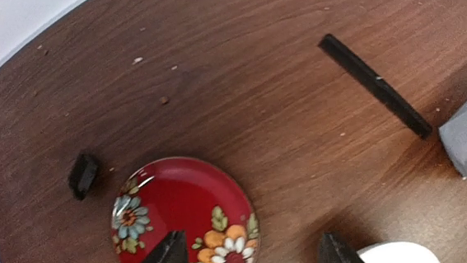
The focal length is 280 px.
If I crop the image to keep only what lies left of the gripper, will the slim black comb still be in the crop?

no

Scanning the photo from its right edge to its left, does the centre come before or after the slim black comb?

after

